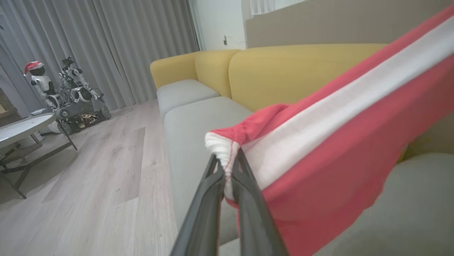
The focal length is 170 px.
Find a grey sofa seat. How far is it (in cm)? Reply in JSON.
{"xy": [200, 92], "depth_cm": 168.2}
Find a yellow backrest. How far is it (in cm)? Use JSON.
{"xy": [278, 74], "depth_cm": 82.8}
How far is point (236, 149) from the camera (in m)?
0.09
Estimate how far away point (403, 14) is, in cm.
56.0
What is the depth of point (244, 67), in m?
1.15
